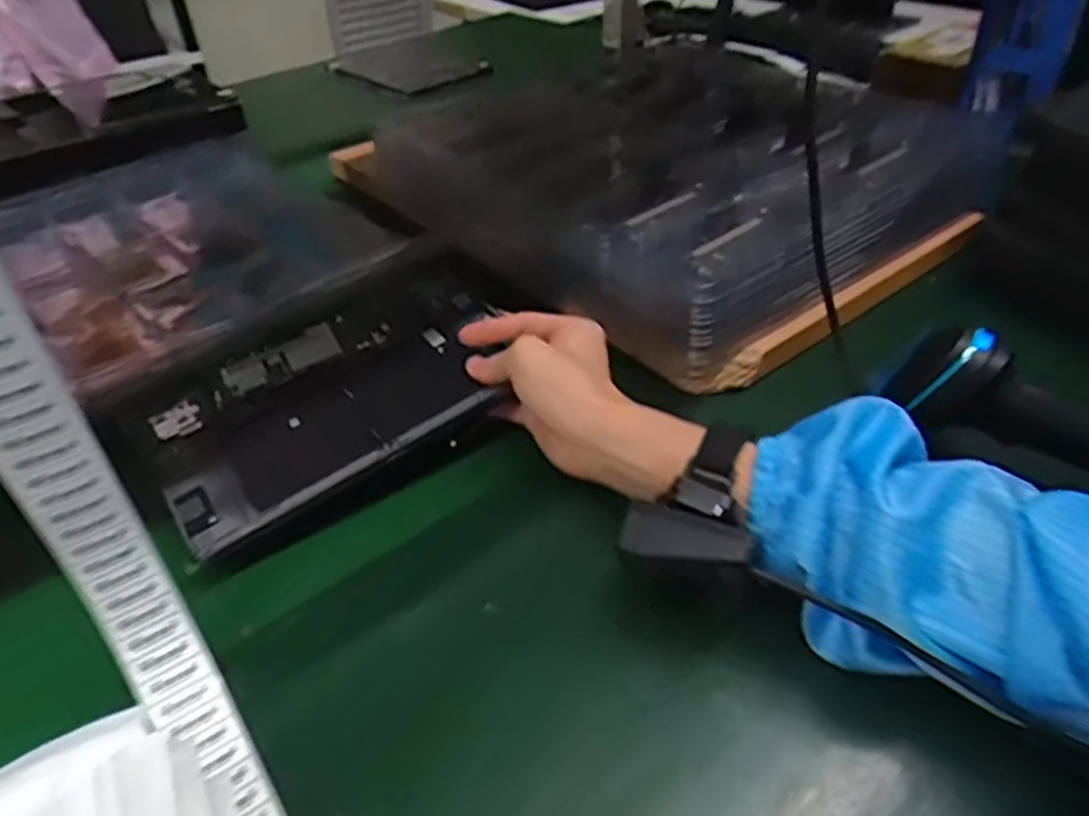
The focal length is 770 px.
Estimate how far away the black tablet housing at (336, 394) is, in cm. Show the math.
Opposite edges: (152, 472), (500, 291)
Physical size ≈ 27.4 cm
Size in pixels = √((500 − 152)² + (472 − 291)²) = 392 px
Distance = focal length × physical size ÷ size in pixels = 770 × 27.4 ÷ 392 = 53.8 cm
